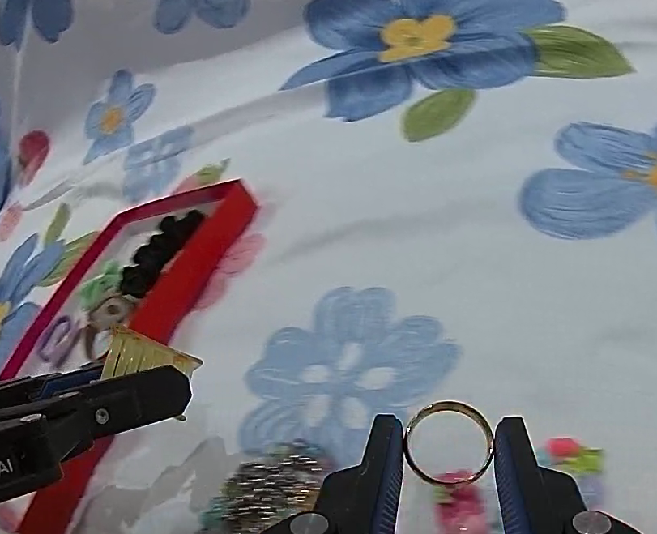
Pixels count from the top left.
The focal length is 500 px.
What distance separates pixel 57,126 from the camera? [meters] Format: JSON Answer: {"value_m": 0.708}
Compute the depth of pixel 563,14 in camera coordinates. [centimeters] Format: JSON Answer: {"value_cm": 38.0}
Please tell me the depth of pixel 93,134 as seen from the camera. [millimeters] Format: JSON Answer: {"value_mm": 656}
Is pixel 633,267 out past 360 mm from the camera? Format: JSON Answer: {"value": false}
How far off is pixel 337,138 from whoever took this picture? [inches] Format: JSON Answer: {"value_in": 15.4}
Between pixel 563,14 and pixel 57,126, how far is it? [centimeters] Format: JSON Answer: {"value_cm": 73.1}
